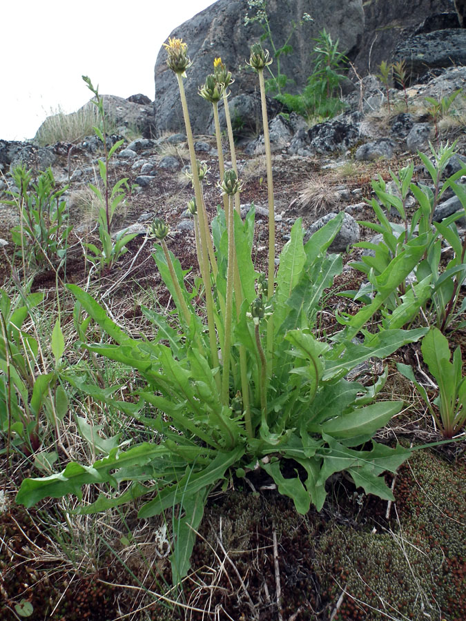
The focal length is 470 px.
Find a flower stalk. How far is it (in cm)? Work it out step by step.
Location: (259, 65)
Endpoints: (259, 43), (270, 372)
Apparent span = sqrt((270 - 259)**2 + (372 - 43)**2) = 329 px
Actual span ~ 26.5 cm
Depth = focal length * actual span / apparent span = 470 * 26.5 / 329 = 37.9 cm
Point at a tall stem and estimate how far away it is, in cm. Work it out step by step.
Location: (236, 268)
Endpoints: (225, 91), (250, 436)
Apparent span = sqrt((250 - 225)**2 + (436 - 91)**2) = 346 px
Actual span ~ 28.3 cm
Depth = focal length * actual span / apparent span = 470 * 28.3 / 346 = 38.4 cm
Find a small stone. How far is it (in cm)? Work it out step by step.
Location: (342, 234)
Endpoints: (308, 228), (359, 234)
Apparent span = sqrt((359 - 308)**2 + (234 - 228)**2) = 51 px
Actual span ~ 8.7 cm
Depth = focal length * actual span / apparent span = 470 * 8.7 / 51 = 80.2 cm
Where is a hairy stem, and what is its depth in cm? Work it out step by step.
Location: (204, 236)
Endpoints: (179, 76), (217, 385)
Apparent span = sqrt((217 - 179)**2 + (385 - 76)**2) = 311 px
Actual span ~ 24.7 cm
Depth = focal length * actual span / apparent span = 470 * 24.7 / 311 = 37.3 cm
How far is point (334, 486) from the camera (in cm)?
40.4
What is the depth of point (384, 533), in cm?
36.7
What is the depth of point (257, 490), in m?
0.405
